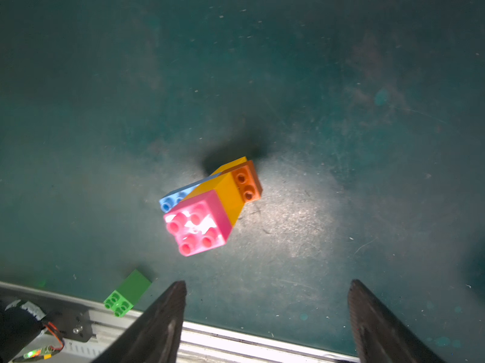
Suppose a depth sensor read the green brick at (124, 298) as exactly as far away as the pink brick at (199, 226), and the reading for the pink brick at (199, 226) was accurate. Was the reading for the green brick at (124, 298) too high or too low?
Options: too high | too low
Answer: too low
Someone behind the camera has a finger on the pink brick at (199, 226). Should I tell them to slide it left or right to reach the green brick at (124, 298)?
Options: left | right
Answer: left
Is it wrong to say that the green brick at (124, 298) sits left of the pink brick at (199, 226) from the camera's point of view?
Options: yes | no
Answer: no
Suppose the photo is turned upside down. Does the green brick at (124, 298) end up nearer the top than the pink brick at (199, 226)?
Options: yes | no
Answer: yes
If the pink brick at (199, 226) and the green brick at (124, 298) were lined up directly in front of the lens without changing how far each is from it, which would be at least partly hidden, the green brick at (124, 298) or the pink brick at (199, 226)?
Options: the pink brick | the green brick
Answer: the green brick
